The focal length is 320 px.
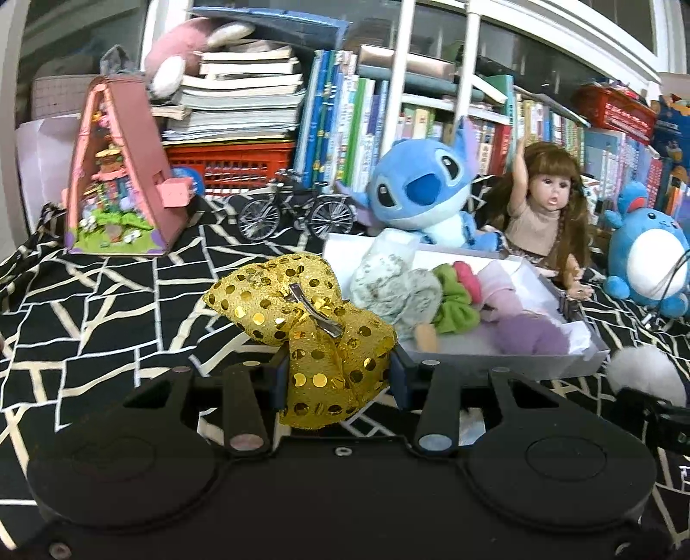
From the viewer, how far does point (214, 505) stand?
0.132ft

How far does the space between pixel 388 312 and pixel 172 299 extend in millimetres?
217

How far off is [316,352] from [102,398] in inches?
7.21

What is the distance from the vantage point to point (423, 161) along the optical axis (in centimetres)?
38.9

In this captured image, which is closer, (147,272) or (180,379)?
(180,379)

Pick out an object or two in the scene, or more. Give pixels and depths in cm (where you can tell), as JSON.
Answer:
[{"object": "white tray", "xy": [509, 358], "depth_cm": 23.2}, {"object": "toy bicycle", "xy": [298, 211], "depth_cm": 47.7}, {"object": "bookshelf", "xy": [345, 108], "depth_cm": 45.6}, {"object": "gold sequinned bow", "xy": [302, 319], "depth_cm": 15.4}, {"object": "pompom", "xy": [643, 371]}, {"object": "pink toy house", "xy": [121, 172], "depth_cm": 33.5}]

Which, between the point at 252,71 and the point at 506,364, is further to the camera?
the point at 252,71

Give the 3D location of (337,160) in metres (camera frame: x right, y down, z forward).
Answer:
(-0.009, -0.176, 0.487)

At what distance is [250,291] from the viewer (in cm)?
17.1

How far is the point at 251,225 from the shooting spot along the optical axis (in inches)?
17.72

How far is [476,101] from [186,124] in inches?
18.95

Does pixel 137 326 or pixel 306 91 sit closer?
pixel 137 326

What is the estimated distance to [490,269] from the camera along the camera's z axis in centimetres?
33.5

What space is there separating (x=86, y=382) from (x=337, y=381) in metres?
0.214

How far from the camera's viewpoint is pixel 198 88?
397mm

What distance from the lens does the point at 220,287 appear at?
17.4cm

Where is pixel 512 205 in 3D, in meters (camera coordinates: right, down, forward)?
(0.273, -0.107, 0.462)

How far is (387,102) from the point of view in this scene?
45.1 centimetres
